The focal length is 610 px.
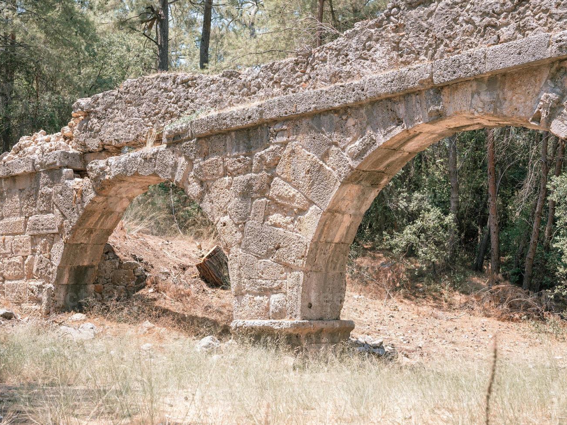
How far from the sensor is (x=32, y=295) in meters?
8.85

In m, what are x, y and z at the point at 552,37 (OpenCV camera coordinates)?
(1.95, -1.27, 4.49)

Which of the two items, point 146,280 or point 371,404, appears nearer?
point 371,404

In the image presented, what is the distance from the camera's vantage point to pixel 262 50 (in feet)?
45.5

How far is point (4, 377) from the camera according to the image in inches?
193

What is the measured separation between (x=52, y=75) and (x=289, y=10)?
637 cm

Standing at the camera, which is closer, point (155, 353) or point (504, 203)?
point (155, 353)

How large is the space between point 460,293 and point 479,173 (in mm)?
2926

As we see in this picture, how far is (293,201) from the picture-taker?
607cm

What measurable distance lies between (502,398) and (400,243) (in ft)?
25.9

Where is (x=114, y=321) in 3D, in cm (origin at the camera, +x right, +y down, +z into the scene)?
(-236, 151, 850)

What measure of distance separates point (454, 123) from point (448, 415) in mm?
2567

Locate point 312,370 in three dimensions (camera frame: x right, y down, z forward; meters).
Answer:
(0.27, 1.46, 5.65)

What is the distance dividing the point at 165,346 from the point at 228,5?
1370 centimetres

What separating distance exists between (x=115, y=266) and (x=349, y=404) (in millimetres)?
6495

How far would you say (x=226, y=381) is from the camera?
15.8 ft

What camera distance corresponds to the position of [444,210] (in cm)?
1314

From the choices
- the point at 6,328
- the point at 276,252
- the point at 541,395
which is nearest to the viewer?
the point at 541,395

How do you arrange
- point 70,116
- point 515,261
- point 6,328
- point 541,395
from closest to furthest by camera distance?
1. point 541,395
2. point 6,328
3. point 515,261
4. point 70,116

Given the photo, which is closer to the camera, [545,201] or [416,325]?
[416,325]

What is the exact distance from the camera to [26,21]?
15.1m

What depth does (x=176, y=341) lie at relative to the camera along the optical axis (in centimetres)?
731

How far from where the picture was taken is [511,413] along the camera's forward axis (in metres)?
3.74
